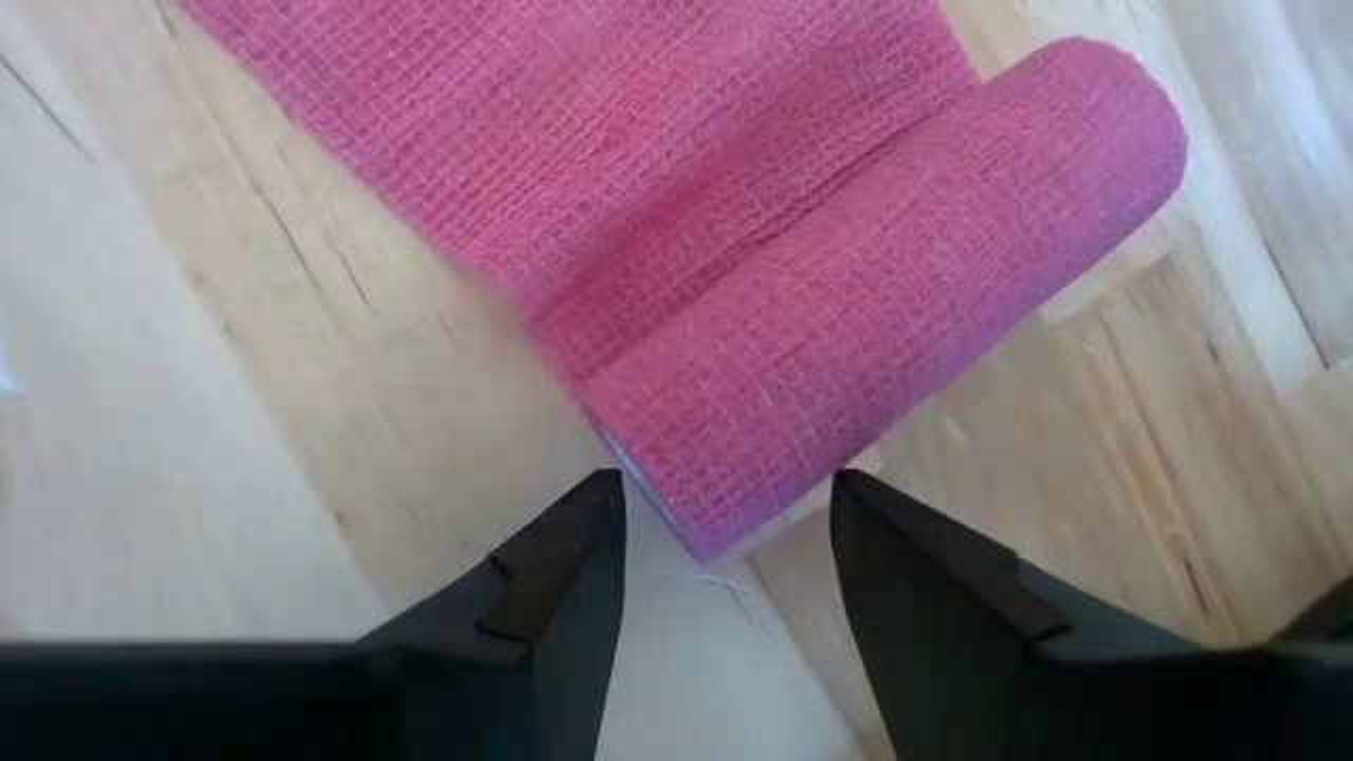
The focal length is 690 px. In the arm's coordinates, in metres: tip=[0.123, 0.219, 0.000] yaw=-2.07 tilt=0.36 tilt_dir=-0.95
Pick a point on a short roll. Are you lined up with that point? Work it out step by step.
Short roll: at (888, 360)
Spot straight below the gripper: (740, 493)
Gap right in the image ≈ 0.016 m
Gap up in the image ≈ 0.021 m
Image right, in the arm's axes = (cos(yaw), sin(yaw)) = (cos(-2.07), sin(-2.07)) = (-0.479, -0.878)
Image up, in the arm's axes = (-sin(yaw), cos(yaw)) = (0.878, -0.479)
Move = gap right · image right + gap up · image up = 0.016 · (-0.479, -0.878) + 0.021 · (0.878, -0.479) = (0.011, -0.024) m
Target = tip + move = (0.123, 0.219) + (0.011, -0.024) = (0.134, 0.195) m
Distance to move = √(0.011² + (-0.024)²) = 0.026 m
Lined up (within 0.02 m)? 0.026 ≥ 0.02, so no
